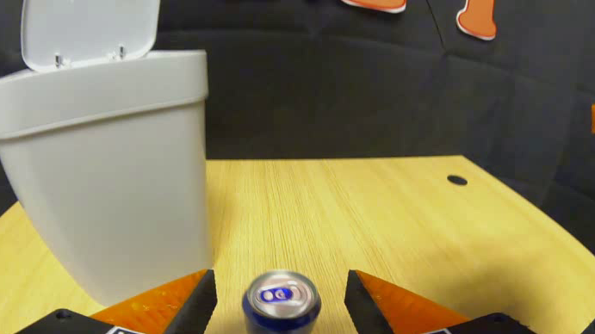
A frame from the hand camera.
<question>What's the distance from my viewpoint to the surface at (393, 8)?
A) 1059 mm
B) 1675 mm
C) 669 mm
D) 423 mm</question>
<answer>D) 423 mm</answer>
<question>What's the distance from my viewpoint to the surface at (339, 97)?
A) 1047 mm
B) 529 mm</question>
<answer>B) 529 mm</answer>
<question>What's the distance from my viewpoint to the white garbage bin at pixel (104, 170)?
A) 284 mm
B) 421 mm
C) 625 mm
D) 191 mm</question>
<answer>D) 191 mm</answer>
